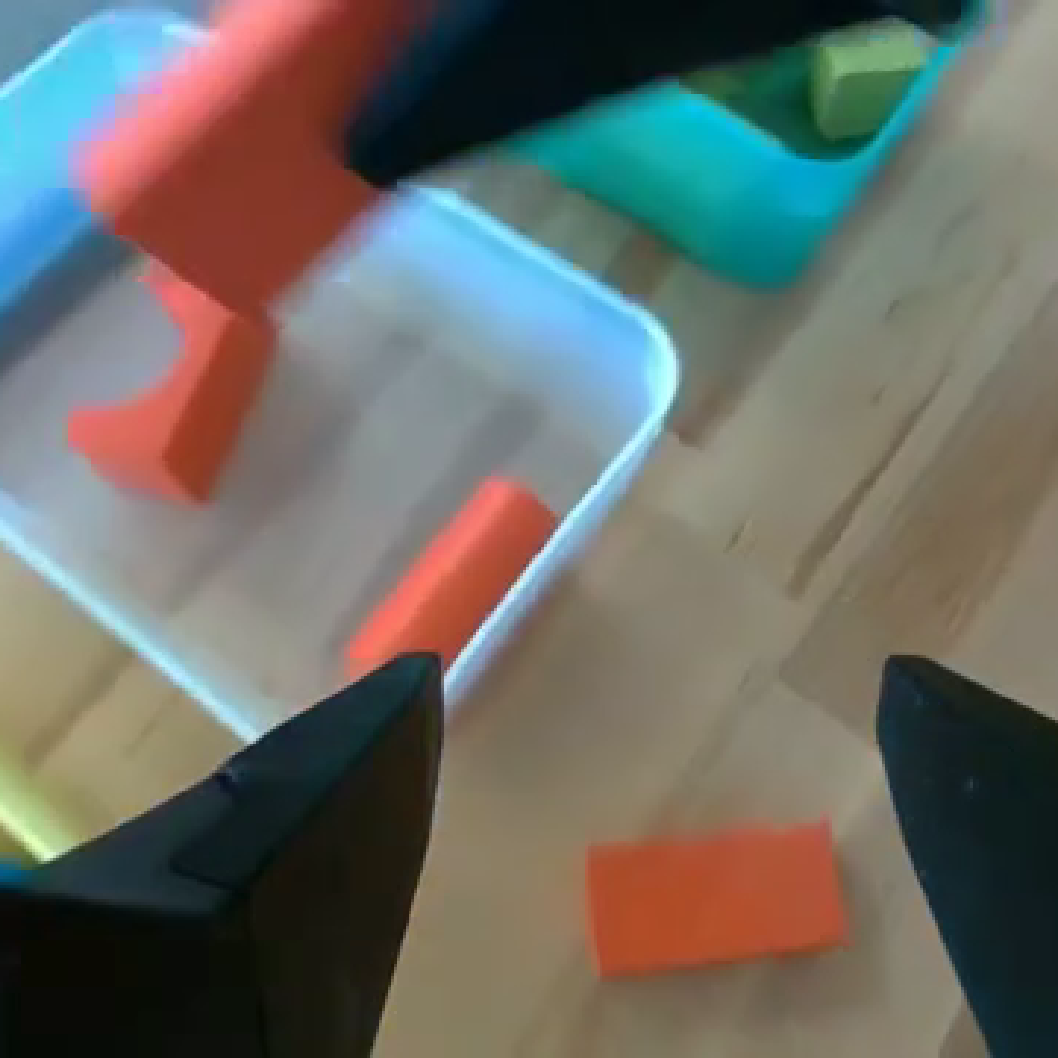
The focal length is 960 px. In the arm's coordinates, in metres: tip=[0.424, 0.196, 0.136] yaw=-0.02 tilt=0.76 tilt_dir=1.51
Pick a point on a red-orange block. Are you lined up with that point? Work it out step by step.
Red-orange block: pixel (718, 894)
Spot straight below the gripper: (616, 838)
Gap right in the image ≈ 0.023 m
Gap up in the image ≈ -0.014 m
Image right, in the arm's axes = (cos(yaw), sin(yaw)) = (cos(-0.02), sin(-0.02)) = (1.000, -0.020)
Image up, in the arm's axes = (-sin(yaw), cos(yaw)) = (0.020, 1.000)
Move = gap right × image right + gap up × image up = 0.023 × (1.000, -0.020) + (-0.014) × (0.020, 1.000) = (0.023, -0.014) m
Target = tip + move = (0.424, 0.196) + (0.023, -0.014) = (0.447, 0.182) m
Length of the move = √(0.023² + (-0.014)²) = 0.027 m
Lined up (within 0.02 m)? 0.027 ≥ 0.02, so no
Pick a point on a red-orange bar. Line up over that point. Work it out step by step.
Red-orange bar: pixel (445, 583)
Spot straight below the gripper: (616, 838)
Gap right in the image ≈ -0.043 m
Gap up in the image ≈ 0.057 m
Image right, in the arm's axes = (cos(yaw), sin(yaw)) = (cos(-0.02), sin(-0.02)) = (1.000, -0.020)
Image up, in the arm's axes = (-sin(yaw), cos(yaw)) = (0.020, 1.000)
Move = gap right × image right + gap up × image up = -0.043 × (1.000, -0.020) + 0.057 × (0.020, 1.000) = (-0.042, 0.058) m
Target = tip + move = (0.424, 0.196) + (-0.042, 0.058) = (0.382, 0.254) m
Length of the move = √((-0.042)² + 0.058²) = 0.072 m
Lined up already (within 0.02 m)? 0.072 ≥ 0.02, so no
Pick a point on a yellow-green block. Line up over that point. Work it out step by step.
Yellow-green block: pixel (865, 74)
Spot straight below the gripper: (616, 838)
Gap right in the image ≈ 0.080 m
Gap up in the image ≈ 0.227 m
Image right, in the arm's axes = (cos(yaw), sin(yaw)) = (cos(-0.02), sin(-0.02)) = (1.000, -0.020)
Image up, in the arm's axes = (-sin(yaw), cos(yaw)) = (0.020, 1.000)
Move = gap right × image right + gap up × image up = 0.080 × (1.000, -0.020) + 0.227 × (0.020, 1.000) = (0.085, 0.225) m
Target = tip + move = (0.424, 0.196) + (0.085, 0.225) = (0.509, 0.421) m
Length of the move = √(0.085² + 0.225²) = 0.241 m
Lined up already (within 0.02 m)? 0.241 ≥ 0.02, so no
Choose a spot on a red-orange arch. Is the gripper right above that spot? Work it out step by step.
Red-orange arch: pixel (177, 415)
Spot straight below the gripper: (616, 838)
Gap right in the image ≈ -0.113 m
Gap up in the image ≈ 0.101 m
Image right, in the arm's axes = (cos(yaw), sin(yaw)) = (cos(-0.02), sin(-0.02)) = (1.000, -0.020)
Image up, in the arm's axes = (-sin(yaw), cos(yaw)) = (0.020, 1.000)
Move = gap right × image right + gap up × image up = -0.113 × (1.000, -0.020) + 0.101 × (0.020, 1.000) = (-0.111, 0.103) m
Target = tip + move = (0.424, 0.196) + (-0.111, 0.103) = (0.313, 0.299) m
Length of the move = √((-0.111)² + 0.103²) = 0.151 m
Lined up (within 0.02 m)? 0.151 ≥ 0.02, so no
